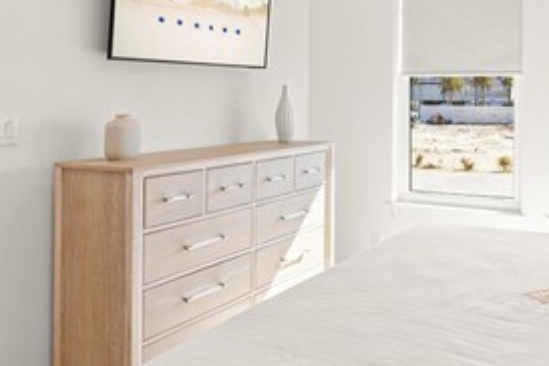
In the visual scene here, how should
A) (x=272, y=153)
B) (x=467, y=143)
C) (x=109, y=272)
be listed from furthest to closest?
1. (x=467, y=143)
2. (x=272, y=153)
3. (x=109, y=272)

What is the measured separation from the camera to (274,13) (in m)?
4.01

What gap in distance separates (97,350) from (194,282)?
1.40 ft

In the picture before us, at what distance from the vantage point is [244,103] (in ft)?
12.6

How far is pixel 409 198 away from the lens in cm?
411

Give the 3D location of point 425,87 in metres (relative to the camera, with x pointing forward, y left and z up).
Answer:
(4.01, -0.99, 0.63)

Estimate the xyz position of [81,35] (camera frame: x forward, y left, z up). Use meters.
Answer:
(2.90, 0.81, 0.65)

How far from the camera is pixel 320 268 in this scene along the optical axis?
3.78 meters

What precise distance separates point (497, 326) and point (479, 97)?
2.45 m

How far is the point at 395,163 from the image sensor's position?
161 inches

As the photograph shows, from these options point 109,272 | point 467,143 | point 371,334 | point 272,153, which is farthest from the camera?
point 467,143

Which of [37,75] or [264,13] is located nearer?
[37,75]

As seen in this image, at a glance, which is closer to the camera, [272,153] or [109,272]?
[109,272]

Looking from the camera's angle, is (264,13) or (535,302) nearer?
(535,302)

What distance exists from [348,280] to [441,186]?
7.13 feet

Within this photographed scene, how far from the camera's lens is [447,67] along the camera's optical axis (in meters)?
3.82

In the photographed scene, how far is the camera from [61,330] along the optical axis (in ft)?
9.28

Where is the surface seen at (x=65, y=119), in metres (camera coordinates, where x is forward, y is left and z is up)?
(2.87, 0.85, 0.28)

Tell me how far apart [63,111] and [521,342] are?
210cm

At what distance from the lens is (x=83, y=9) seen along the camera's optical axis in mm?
2898

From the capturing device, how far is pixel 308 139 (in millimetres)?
4372

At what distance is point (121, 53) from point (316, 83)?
1681 millimetres

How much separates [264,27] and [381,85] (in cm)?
88
